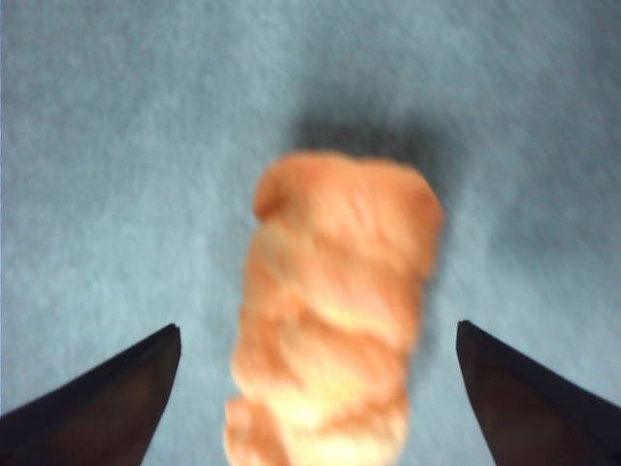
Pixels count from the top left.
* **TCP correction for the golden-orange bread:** right 0.3 cm / up 1.1 cm
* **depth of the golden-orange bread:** 11.4 cm
